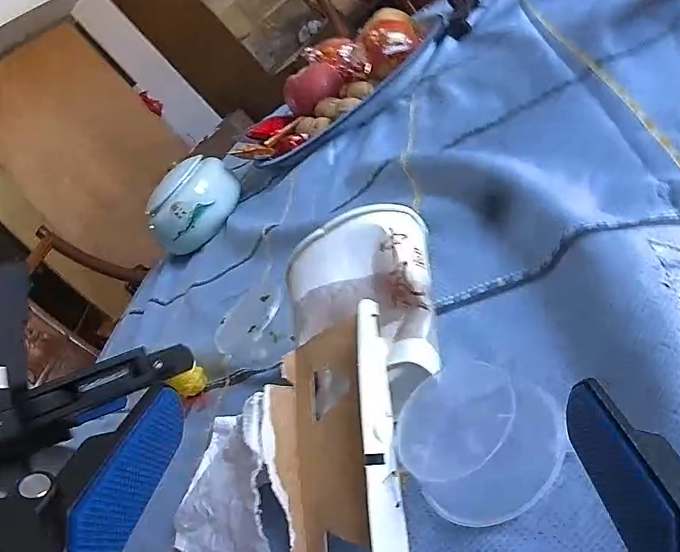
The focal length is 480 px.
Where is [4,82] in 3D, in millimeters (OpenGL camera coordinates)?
(-1675, 906, -1764)

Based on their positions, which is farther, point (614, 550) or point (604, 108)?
point (604, 108)

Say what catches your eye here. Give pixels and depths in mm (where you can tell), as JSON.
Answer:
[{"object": "clear round lid", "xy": [479, 448]}, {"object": "tipped paper cup", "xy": [375, 267], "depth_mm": 195}, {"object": "crumpled tissue", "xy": [228, 506], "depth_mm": 189}]

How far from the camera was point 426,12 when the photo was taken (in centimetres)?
59.1

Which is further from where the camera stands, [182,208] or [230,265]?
[182,208]

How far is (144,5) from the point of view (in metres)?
2.12

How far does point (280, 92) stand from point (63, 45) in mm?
1309

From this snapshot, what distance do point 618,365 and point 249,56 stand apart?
2508mm

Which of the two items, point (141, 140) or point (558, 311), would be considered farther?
point (141, 140)

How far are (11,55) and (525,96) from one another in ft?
8.47

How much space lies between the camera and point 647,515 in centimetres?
6.5

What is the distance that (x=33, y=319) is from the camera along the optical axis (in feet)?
3.05

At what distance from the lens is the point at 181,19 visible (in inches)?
85.25

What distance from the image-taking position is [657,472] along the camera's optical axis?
0.215ft

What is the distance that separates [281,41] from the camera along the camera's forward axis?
257.3 cm

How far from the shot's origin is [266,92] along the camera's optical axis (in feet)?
7.82

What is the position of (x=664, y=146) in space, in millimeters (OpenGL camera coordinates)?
(152, 60, -179)

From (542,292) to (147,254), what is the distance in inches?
90.32
